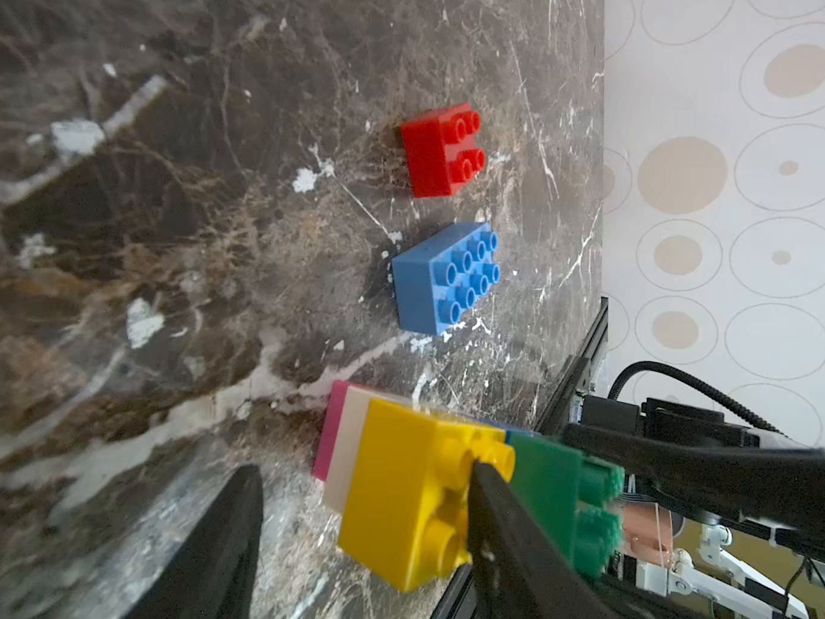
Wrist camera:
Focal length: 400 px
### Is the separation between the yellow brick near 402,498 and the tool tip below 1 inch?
Yep.

